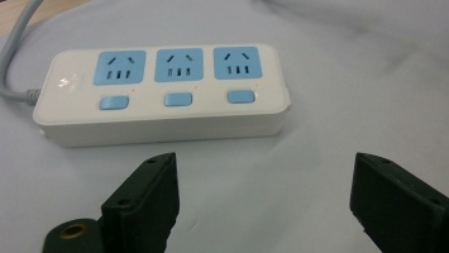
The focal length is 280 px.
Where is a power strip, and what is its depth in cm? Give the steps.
Pixel: (163, 95)
Endpoints: (38, 100), (286, 88)
Span in pixels = √((286 - 38)² + (100 - 88)²) = 248 px
True span ≈ 16.8 cm
Distance = focal length · true span / span in pixels = 280 · 16.8 / 248 = 19.0 cm
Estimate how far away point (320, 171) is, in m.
0.196
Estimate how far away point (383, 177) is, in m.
0.083
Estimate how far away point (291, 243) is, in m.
0.169
